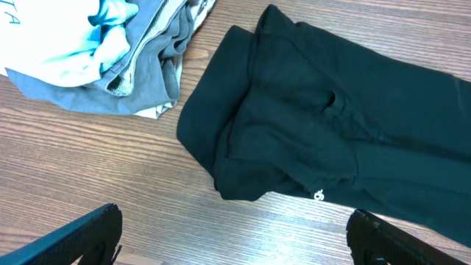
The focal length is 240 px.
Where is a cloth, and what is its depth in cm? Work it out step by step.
Pixel: (319, 121)
Opposite edges: (321, 199), (351, 42)
Size in the image = √((351 - 321)² + (199 - 42)²) = 160 px
Actual size ≈ 20.1 cm
Depth = focal length × actual size / size in the image = 240 × 20.1 / 160 = 30.1 cm
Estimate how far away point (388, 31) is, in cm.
30.2
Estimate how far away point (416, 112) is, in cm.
28.9
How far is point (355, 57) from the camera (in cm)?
29.7
